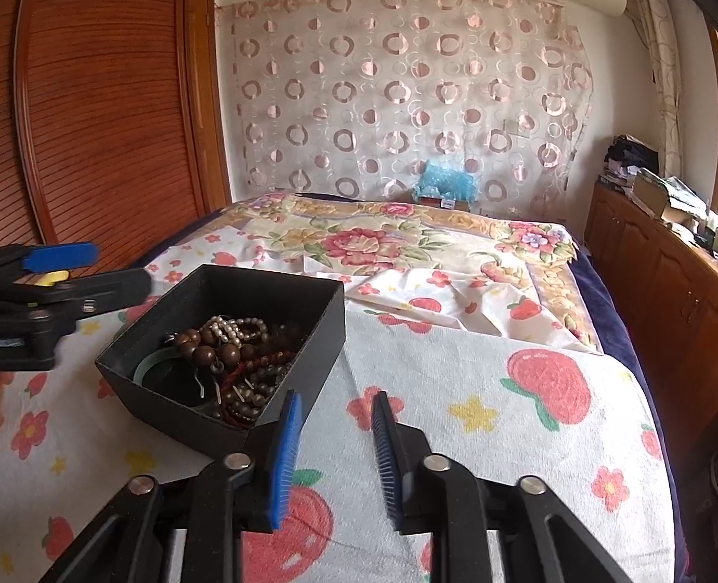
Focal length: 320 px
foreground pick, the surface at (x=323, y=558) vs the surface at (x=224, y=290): the surface at (x=323, y=558)
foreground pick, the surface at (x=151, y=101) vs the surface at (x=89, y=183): the surface at (x=89, y=183)
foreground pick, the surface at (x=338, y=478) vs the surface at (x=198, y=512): the surface at (x=198, y=512)
